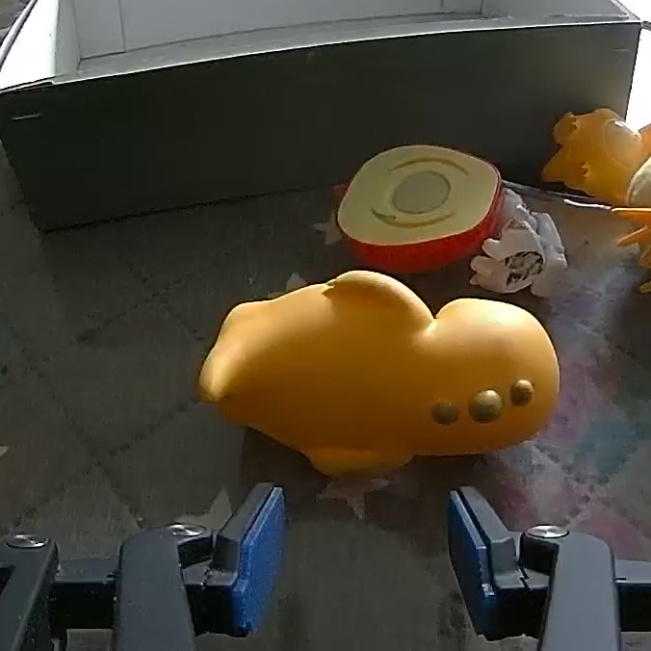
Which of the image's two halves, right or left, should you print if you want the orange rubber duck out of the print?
left
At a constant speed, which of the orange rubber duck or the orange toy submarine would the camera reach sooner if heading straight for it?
the orange toy submarine
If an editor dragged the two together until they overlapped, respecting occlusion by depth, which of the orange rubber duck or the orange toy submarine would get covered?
the orange rubber duck
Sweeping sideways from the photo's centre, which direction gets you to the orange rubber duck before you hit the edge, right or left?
right
